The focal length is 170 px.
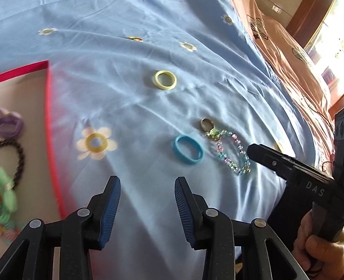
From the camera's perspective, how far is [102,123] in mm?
191

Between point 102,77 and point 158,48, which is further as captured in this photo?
point 158,48

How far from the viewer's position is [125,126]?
19.9 cm

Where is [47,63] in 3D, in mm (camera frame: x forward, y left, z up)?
(177, 179, 114)

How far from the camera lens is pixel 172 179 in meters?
0.18

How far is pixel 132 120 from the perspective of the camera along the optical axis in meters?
0.20

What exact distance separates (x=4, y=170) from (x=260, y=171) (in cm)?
34.3

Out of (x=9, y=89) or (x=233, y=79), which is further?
(x=233, y=79)

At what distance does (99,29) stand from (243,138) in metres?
0.36

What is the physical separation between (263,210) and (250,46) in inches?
21.65

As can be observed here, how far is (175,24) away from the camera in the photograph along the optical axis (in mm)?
438

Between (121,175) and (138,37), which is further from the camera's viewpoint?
(138,37)

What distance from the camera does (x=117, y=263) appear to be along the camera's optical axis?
113 millimetres

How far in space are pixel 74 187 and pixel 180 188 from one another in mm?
106

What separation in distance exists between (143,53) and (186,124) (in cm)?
16.0

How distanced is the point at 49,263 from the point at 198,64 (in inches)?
13.81

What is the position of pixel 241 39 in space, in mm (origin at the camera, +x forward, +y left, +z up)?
(489, -263, 354)

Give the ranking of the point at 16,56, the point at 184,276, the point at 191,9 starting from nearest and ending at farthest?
the point at 184,276, the point at 16,56, the point at 191,9

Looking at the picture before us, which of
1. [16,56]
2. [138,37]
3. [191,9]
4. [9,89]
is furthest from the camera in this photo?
[191,9]

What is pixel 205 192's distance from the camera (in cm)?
18.2

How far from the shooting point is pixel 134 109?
216mm

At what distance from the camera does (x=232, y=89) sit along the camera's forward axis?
1.045ft

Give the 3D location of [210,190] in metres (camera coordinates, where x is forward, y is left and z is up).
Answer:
(0.186, -0.046, -0.058)
